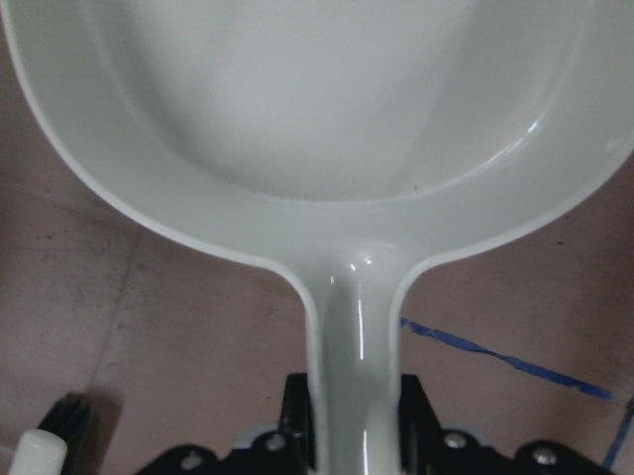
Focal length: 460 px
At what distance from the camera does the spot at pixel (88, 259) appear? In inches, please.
16.3
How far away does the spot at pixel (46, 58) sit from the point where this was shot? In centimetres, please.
16.0
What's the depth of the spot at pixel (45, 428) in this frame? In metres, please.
0.386
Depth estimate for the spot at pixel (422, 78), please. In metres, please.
0.198
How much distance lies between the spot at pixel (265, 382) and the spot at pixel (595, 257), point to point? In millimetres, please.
316
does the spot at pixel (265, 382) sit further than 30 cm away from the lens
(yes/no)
yes
